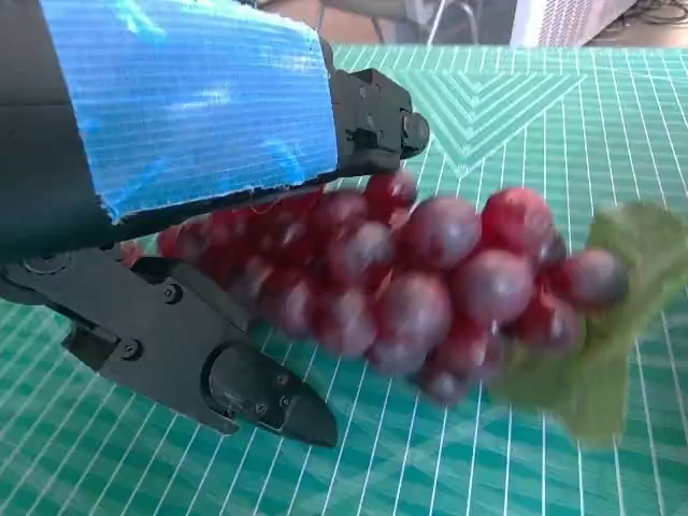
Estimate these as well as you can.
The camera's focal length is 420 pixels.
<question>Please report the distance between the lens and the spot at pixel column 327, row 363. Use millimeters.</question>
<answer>143mm.</answer>
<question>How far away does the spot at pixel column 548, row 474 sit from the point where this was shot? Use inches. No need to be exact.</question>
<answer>4in.</answer>
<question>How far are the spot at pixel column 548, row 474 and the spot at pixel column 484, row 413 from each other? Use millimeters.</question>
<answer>22mm.</answer>
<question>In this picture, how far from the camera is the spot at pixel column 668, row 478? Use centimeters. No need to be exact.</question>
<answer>11cm.</answer>
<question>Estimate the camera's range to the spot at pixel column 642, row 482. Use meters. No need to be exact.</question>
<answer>0.11m.</answer>
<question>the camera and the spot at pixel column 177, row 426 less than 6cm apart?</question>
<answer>No.</answer>
